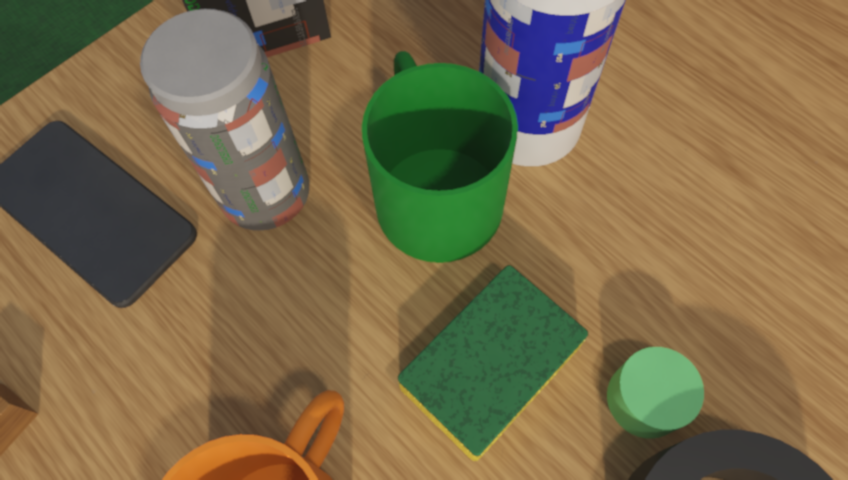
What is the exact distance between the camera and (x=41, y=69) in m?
1.698

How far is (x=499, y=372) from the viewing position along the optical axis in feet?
1.309

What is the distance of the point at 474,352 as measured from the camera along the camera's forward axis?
404 millimetres

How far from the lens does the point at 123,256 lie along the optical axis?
17.92 inches

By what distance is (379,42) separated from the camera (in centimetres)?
53.2

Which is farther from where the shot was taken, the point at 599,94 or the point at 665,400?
the point at 599,94

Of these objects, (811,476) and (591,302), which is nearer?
(811,476)

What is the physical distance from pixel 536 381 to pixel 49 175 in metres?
0.354

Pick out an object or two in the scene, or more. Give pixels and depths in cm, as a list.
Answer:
- cylinder (655, 393): 38.7 cm
- mug (439, 152): 48.7 cm

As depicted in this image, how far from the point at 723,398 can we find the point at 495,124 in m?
0.214

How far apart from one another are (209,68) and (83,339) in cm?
20.9

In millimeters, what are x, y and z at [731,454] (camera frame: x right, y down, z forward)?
(158, 110, 360)

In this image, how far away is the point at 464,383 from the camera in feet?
1.302

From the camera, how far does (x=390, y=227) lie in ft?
1.439

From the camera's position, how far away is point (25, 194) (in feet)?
1.560

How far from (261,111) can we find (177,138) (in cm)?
5.0

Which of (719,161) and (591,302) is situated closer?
(591,302)

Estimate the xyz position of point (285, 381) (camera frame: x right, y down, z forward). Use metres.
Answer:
(-0.085, 0.087, 0.428)
